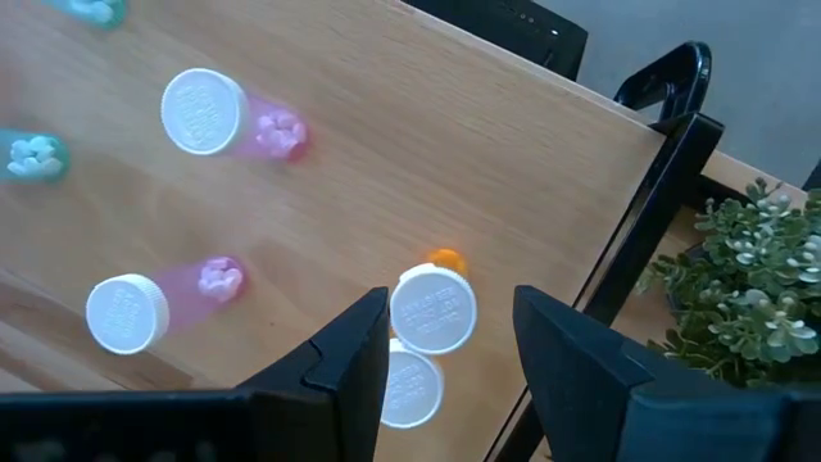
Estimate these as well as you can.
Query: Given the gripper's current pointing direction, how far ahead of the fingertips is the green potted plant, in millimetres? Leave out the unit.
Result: 62
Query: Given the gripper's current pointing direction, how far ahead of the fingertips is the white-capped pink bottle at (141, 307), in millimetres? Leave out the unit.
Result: 23
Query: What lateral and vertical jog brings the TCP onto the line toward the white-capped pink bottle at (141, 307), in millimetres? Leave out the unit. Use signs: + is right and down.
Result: -102, +15
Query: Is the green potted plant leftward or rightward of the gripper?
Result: right
